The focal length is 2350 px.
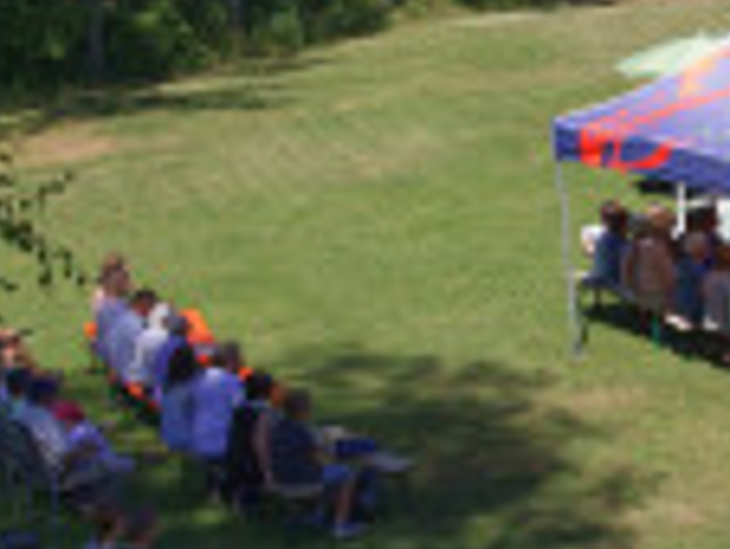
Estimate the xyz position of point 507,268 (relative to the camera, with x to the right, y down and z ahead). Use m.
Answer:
(1.20, -0.05, 20.12)

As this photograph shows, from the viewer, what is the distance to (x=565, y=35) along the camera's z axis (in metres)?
37.5

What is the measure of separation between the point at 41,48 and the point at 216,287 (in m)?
16.2

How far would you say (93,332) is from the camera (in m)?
17.1

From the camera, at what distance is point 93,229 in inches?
922

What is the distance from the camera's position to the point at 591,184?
2378 cm

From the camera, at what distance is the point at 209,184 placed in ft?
84.0

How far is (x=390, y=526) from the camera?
44.2ft

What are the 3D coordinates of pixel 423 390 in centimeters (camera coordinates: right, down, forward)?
(42, 79, 1637)

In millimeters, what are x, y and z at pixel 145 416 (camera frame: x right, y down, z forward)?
(-1355, 913, 16005)

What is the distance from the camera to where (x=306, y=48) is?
38.6 meters

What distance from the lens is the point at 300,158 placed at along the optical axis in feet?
88.2

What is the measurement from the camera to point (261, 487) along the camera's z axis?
13.5 metres
